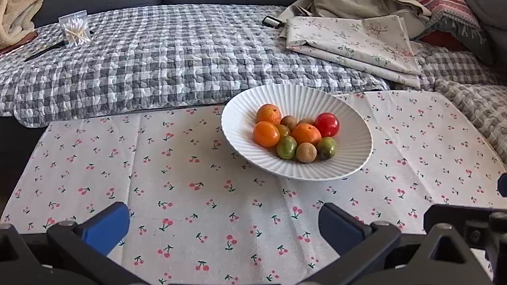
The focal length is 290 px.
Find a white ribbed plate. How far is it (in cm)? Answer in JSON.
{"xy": [298, 101], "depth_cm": 46.7}
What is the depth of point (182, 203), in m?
0.349
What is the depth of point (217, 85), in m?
0.503
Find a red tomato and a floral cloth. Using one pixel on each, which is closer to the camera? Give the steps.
Red tomato: at (326, 121), depth ≈ 40.2 cm
Floral cloth: at (376, 45), depth ≈ 59.4 cm
Compare the depths: 40.2 < 59.4
Closer to the camera: red tomato
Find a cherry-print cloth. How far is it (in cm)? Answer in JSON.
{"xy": [211, 218], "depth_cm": 33.3}
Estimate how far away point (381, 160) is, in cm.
39.4
